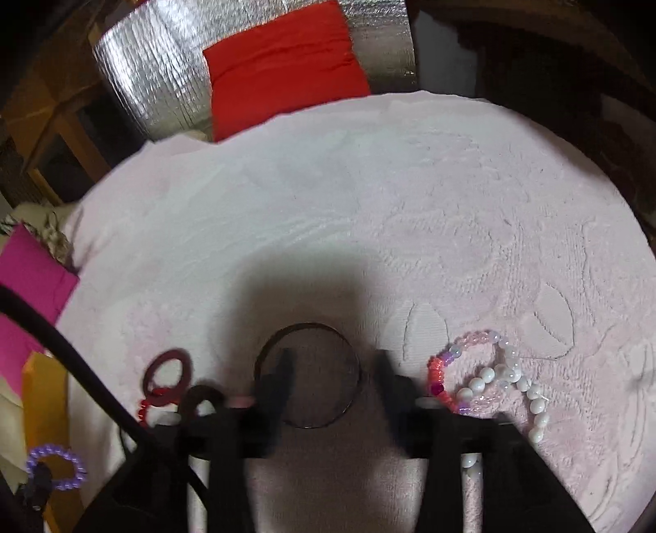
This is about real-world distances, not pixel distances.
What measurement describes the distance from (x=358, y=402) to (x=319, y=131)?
13.03 inches

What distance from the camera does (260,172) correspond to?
0.271m

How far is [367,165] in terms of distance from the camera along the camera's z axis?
228mm

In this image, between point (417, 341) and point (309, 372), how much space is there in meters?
0.064

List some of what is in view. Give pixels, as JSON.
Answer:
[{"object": "thin bangle", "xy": [307, 375]}, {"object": "beaded bracelet", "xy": [455, 377]}]

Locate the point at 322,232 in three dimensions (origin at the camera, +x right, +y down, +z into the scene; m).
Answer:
(-0.008, -0.043, 0.191)

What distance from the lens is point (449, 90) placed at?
579 mm

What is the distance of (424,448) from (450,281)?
10.9 centimetres

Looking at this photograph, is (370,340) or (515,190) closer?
(370,340)

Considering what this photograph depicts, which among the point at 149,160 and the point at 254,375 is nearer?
the point at 254,375

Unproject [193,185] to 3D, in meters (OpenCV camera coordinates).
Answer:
(-0.211, -0.158, 0.319)

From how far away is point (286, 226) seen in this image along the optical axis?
20.5cm

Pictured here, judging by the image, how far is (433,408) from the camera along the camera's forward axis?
0.074 metres

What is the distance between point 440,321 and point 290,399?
0.320 feet

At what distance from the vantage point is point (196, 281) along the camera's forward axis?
19.8 centimetres

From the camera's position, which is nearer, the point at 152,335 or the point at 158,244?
the point at 152,335

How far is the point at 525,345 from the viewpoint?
0.116 m

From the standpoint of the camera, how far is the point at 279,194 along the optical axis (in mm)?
234
